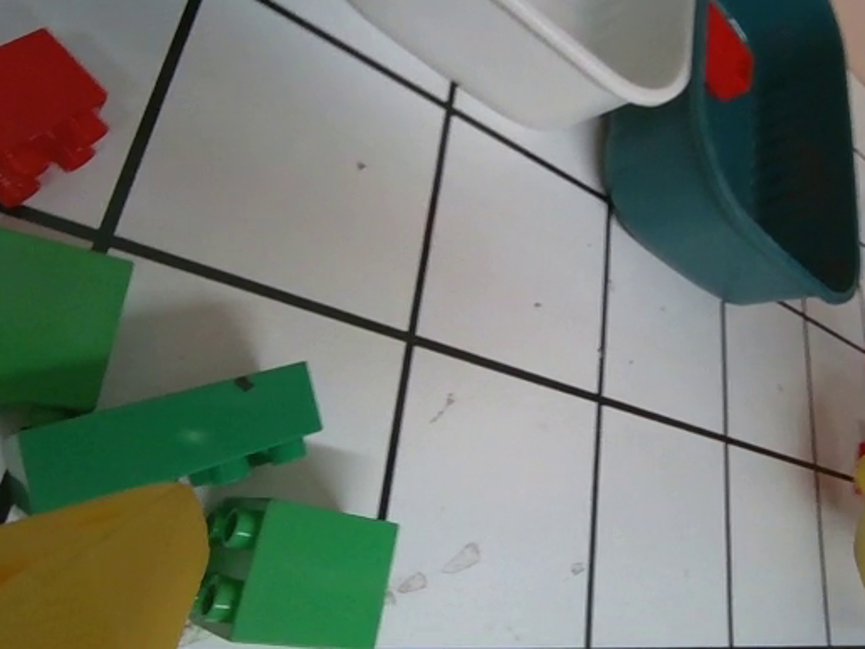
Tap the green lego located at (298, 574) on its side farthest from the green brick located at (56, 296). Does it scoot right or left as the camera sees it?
Left.
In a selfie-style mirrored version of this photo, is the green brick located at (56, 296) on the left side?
No.
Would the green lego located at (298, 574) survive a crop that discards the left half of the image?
No.
